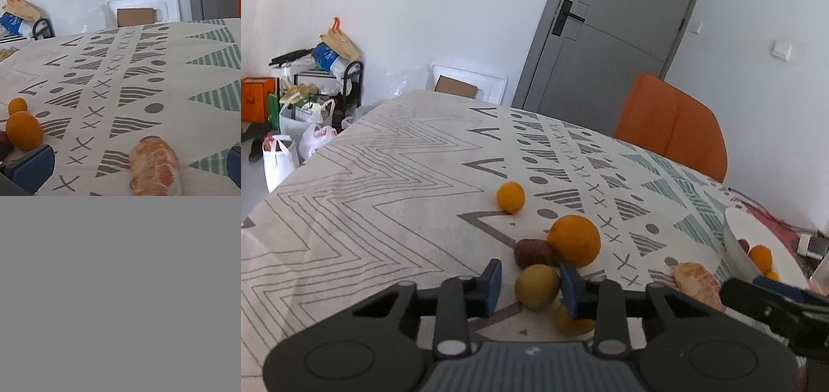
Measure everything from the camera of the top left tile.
As far as I can tell, point (67, 14) is 1.855 m from the camera.
From the lens, point (169, 117) is about 0.258 m away.
Going straight from point (67, 14) to point (59, 65) covers 1.551 m.
